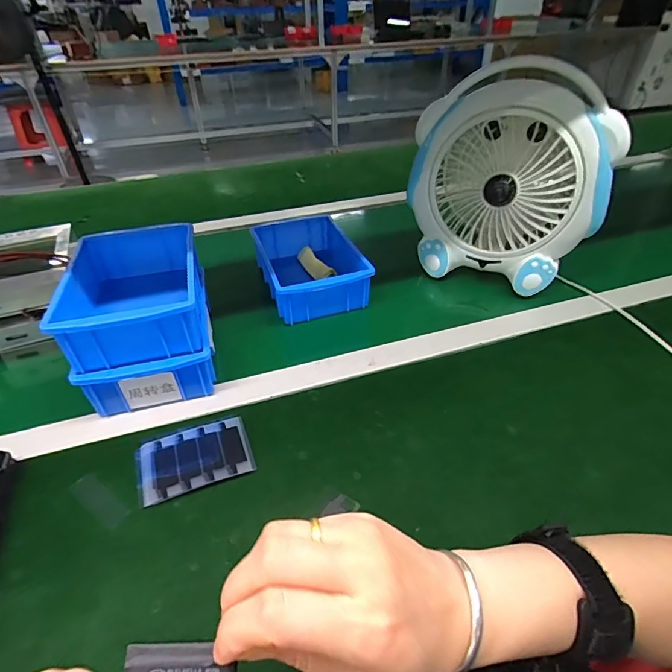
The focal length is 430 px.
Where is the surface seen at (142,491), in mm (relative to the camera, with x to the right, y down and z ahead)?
(-176, 142, 390)

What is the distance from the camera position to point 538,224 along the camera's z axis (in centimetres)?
60.6

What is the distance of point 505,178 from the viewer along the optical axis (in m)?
0.57

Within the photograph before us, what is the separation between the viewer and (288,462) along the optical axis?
41.2 cm

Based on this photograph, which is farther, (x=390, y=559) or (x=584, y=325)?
(x=584, y=325)

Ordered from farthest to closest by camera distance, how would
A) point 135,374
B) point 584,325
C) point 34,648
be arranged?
point 584,325
point 135,374
point 34,648

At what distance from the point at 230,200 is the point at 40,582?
770 mm

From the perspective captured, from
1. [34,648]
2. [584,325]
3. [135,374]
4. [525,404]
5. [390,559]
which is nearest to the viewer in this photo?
[390,559]

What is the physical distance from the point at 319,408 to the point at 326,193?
2.307ft

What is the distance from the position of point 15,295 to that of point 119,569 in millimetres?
407

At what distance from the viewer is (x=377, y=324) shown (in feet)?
2.52

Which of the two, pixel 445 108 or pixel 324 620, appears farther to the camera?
pixel 445 108

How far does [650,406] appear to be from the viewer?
1.556 ft

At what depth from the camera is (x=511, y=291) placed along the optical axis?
2.173 ft

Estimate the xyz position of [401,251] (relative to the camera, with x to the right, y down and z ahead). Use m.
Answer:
(0.111, -0.143, 0.726)

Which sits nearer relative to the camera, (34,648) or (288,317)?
(34,648)

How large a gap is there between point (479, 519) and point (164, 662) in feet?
0.92

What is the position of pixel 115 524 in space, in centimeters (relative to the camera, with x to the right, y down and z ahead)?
(-19.0, 16.2, 37.0)

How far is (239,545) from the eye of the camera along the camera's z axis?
0.36 meters

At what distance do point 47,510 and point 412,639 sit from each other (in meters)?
0.36

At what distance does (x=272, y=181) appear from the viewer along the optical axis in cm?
103.3

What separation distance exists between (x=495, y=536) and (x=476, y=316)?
40.4cm

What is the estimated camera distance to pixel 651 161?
1948 millimetres
